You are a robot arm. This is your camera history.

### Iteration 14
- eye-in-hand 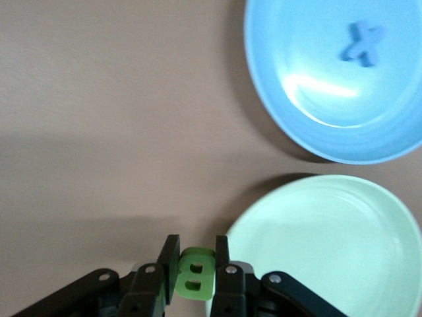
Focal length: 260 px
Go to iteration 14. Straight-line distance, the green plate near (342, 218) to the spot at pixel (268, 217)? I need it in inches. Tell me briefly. Straight line: 3.0 inches.

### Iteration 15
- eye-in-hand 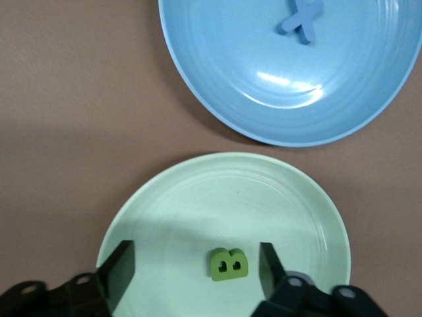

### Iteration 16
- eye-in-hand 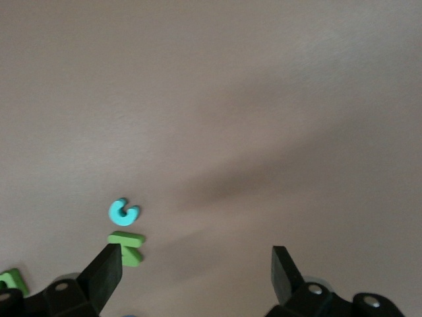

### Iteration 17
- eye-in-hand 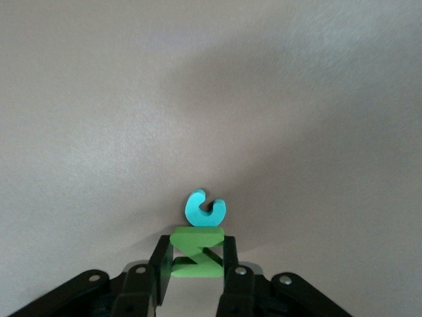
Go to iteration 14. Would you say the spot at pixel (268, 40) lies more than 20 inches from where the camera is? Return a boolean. false
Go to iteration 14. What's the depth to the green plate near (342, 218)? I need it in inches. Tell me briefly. 9.3 inches or so.
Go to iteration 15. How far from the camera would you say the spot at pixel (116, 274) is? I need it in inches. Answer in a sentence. I'd say 4.9 inches.
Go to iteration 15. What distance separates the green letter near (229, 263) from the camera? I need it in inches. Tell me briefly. Maybe 8.0 inches.
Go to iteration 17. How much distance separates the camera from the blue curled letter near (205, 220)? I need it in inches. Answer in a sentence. It's about 6.1 inches away.
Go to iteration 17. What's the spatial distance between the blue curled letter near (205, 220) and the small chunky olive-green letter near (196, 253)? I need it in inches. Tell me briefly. About 0.8 inches.
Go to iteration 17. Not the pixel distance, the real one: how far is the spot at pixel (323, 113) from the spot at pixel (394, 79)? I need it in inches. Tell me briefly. Looks like 1.8 inches.
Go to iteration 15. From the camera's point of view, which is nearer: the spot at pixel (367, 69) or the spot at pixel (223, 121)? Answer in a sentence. Pretty sure it's the spot at pixel (223, 121).
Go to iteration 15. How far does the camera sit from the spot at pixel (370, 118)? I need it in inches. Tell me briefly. About 7.8 inches.
